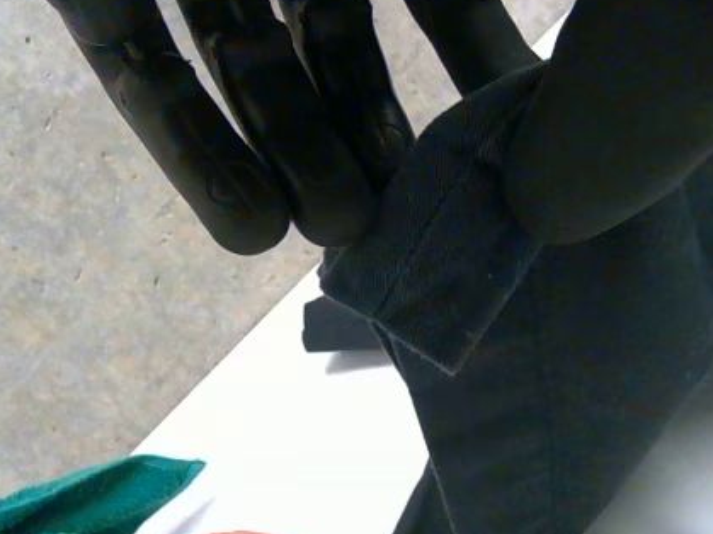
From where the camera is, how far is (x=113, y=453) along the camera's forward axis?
2.106ft

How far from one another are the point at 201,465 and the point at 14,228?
0.30 meters

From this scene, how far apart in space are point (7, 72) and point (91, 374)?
0.27 metres

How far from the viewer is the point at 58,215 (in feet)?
1.96

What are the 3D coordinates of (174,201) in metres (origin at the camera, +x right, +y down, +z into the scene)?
(-0.167, -0.061, 0.629)

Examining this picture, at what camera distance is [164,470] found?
1.355 feet

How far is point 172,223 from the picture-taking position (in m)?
0.63

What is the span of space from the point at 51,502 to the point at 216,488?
0.401 ft

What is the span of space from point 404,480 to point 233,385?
0.840 feet

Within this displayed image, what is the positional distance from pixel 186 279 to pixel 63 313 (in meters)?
0.11

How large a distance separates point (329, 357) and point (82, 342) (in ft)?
0.79

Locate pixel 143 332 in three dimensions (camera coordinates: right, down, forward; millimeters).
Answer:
(-196, 61, 637)

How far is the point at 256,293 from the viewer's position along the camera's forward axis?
668 mm

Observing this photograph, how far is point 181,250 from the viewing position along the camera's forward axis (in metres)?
0.64

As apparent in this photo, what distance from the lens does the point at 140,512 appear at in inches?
16.37

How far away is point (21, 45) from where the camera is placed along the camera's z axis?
1.860ft

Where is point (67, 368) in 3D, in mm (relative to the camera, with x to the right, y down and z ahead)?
(-258, 90, 619)

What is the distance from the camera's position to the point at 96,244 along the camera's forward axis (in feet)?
2.00
